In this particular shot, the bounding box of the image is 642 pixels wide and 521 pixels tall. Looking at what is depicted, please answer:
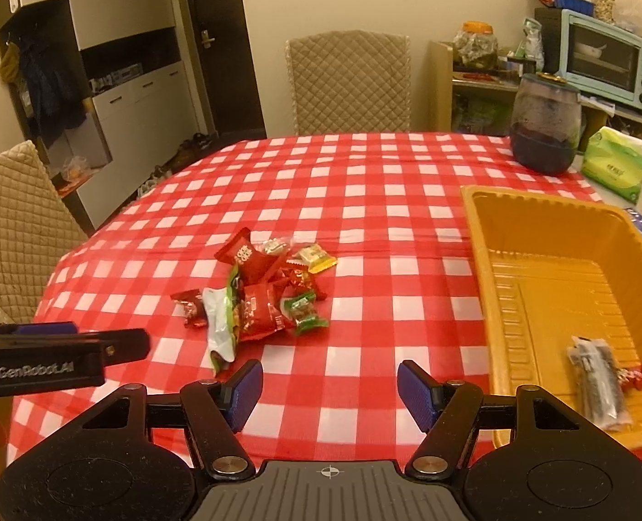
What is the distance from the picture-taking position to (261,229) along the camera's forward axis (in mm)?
416

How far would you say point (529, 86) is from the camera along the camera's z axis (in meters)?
0.42

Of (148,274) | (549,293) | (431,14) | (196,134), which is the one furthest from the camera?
(196,134)

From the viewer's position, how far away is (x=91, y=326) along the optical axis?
324mm

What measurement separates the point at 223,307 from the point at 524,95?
1.763 feet

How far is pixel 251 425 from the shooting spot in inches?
8.90

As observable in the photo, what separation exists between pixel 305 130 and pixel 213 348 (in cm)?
107.8

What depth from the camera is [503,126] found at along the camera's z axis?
122.0 centimetres

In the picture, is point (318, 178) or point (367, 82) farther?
point (367, 82)

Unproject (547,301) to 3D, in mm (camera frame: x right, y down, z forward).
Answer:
(219, 37, 276)

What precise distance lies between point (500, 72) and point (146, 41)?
106.26 inches

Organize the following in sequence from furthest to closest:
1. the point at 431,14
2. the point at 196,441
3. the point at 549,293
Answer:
1. the point at 431,14
2. the point at 549,293
3. the point at 196,441

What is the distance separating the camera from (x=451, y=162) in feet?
1.66

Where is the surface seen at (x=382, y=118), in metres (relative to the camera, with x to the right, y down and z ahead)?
(0.216, -0.512, 1.136)

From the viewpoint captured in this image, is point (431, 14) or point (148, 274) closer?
point (148, 274)

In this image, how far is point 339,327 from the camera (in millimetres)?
290

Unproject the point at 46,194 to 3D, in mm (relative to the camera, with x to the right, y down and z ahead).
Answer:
(-814, -213, 757)

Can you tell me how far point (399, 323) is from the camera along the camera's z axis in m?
0.28

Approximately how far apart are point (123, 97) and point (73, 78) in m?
0.49

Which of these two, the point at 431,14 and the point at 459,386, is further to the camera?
the point at 431,14

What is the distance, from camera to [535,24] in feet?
2.75

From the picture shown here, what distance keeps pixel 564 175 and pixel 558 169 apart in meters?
0.03

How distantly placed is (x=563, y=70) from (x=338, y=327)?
1181 mm
